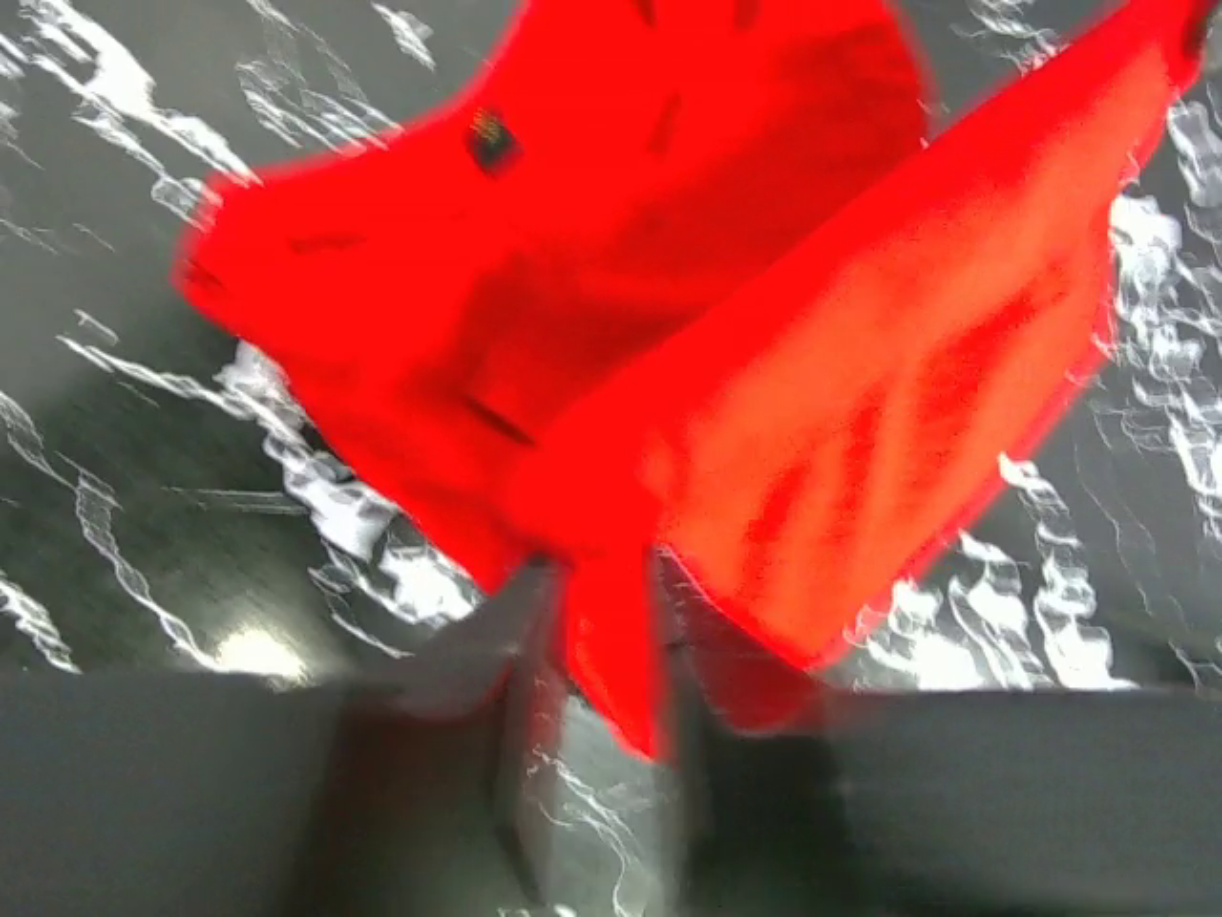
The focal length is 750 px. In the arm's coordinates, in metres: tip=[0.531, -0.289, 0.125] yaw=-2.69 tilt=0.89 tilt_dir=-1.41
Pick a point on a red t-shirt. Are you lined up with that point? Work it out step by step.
Red t-shirt: at (631, 287)
Where the gripper would land if it went straight down: (511, 519)
Gap right in the picture: about 0.038 m
Gap up in the picture: about 0.075 m
Picture right, in the arm's axes = (cos(yaw), sin(yaw)) = (cos(-2.69), sin(-2.69)) = (-0.900, -0.436)
Picture up, in the arm's axes = (-sin(yaw), cos(yaw)) = (0.436, -0.900)
Move = gap right * picture right + gap up * picture up = 0.038 * (-0.900, -0.436) + 0.075 * (0.436, -0.900) = (-0.002, -0.084) m
Goal = tip + move = (0.531, -0.289) + (-0.002, -0.084) = (0.529, -0.373) m
Distance to move = sqrt((-0.002)^2 + (-0.084)^2) = 0.084 m
Lined up (within 0.02 m)? 0.084 >= 0.02, so no
